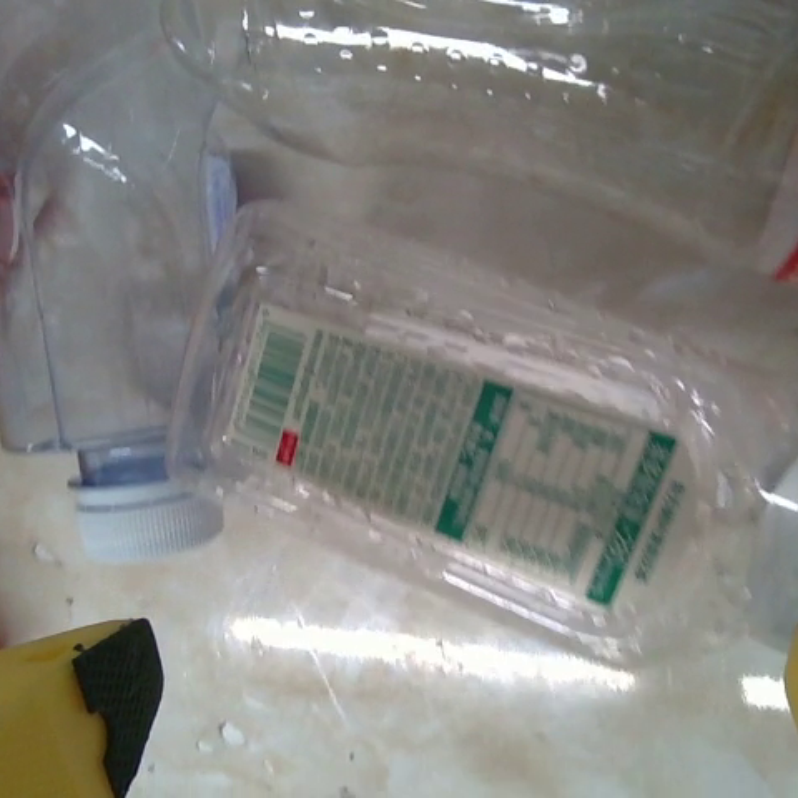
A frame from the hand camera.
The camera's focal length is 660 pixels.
Operator: To get the bottle at pixel (78, 198) out of the picture by the shortest sideways route, do I slide it right or left?
Robot: left
Operator: Suppose a sheet of paper hides the photo's left half. Would most of the white cap at pixel (157, 519) be hidden?
Robot: yes
